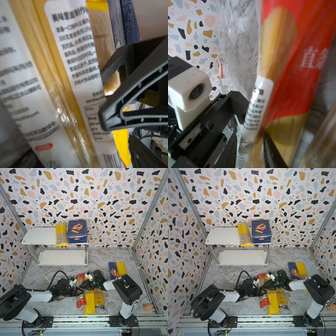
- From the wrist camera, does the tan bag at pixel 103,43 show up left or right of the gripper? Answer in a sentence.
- To center on the tan bag at pixel 103,43, the arm must translate right.
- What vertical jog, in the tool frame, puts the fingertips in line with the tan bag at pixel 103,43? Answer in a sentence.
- On the wrist cam picture, the tan bag at pixel 103,43 is away from where the fingers aim, vertically, by 8.1 cm up.
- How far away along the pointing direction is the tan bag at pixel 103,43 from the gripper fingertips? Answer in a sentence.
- The remaining forward travel before the fingers are even with the tan bag at pixel 103,43 is 7.8 cm.
